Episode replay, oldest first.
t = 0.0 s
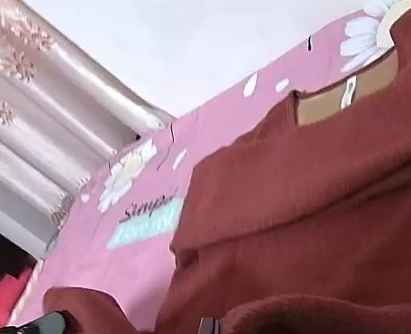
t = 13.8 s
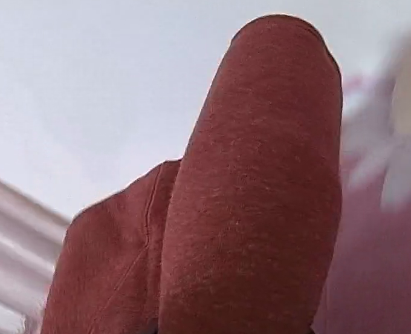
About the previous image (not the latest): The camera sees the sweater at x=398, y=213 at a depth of 272 mm.
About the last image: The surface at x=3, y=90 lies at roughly 469 mm from the camera.
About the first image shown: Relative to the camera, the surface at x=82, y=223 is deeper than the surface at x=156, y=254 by 348 mm.
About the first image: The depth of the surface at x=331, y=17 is 548 mm.
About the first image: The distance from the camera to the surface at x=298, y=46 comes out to 588 mm.
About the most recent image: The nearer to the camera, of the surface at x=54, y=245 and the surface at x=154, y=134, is the surface at x=154, y=134.
